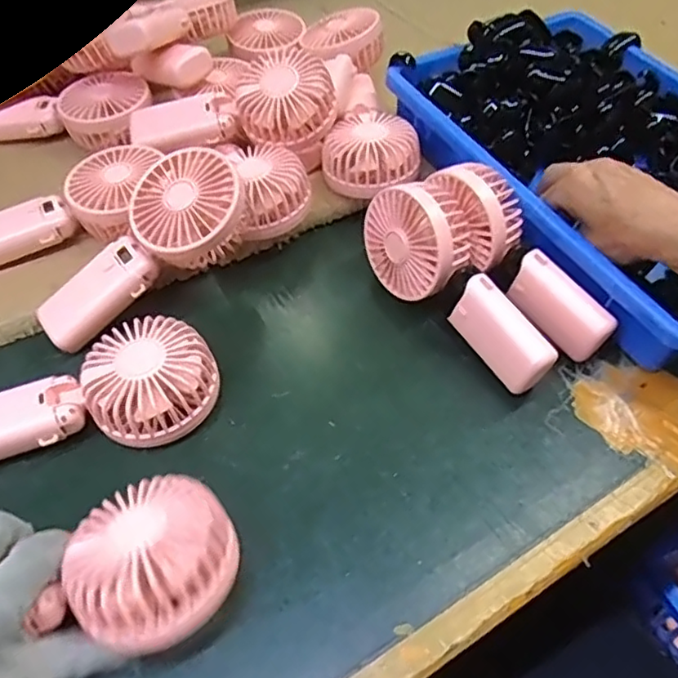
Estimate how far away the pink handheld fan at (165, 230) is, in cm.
46.5
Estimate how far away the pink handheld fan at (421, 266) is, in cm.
45.9
